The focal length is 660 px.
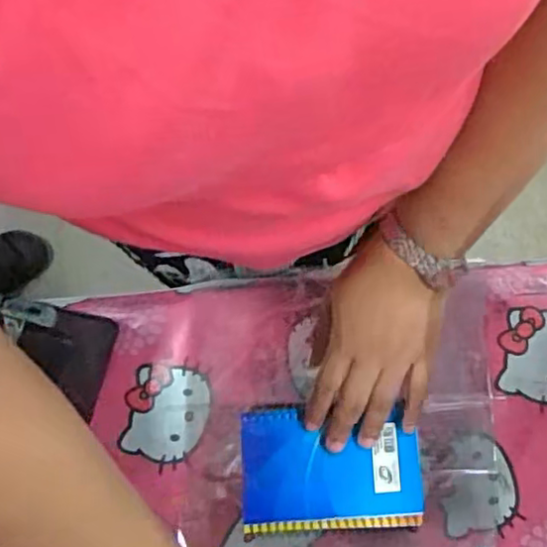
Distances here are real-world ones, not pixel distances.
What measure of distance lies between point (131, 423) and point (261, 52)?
417 millimetres

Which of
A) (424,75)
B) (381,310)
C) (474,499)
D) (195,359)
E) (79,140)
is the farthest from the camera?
(195,359)

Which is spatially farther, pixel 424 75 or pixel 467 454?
pixel 467 454

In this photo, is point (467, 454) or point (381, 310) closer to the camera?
point (381, 310)

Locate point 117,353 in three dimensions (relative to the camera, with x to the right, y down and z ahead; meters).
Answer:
(-0.129, 0.069, 0.581)

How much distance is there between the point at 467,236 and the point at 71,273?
1088 mm

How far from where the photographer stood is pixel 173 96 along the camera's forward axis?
0.22 metres

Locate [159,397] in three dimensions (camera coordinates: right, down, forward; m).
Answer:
(-0.093, 0.105, 0.566)

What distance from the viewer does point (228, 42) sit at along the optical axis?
0.693ft

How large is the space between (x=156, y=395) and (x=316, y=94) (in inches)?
15.22

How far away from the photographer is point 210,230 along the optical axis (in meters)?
0.35

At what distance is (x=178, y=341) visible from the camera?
22.58 inches

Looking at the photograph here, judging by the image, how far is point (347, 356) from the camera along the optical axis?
0.46 meters

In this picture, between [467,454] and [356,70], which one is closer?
[356,70]

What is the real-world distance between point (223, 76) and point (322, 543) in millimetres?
413

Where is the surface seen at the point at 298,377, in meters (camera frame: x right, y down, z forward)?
(0.023, 0.088, 0.554)

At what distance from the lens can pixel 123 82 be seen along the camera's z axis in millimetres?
212

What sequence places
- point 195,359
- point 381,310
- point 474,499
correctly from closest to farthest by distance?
point 381,310, point 474,499, point 195,359

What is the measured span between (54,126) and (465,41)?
0.487ft

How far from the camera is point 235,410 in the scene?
1.815ft

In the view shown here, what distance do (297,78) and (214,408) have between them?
0.38 m

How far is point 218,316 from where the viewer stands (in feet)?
1.88

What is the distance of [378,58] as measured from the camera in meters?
0.23
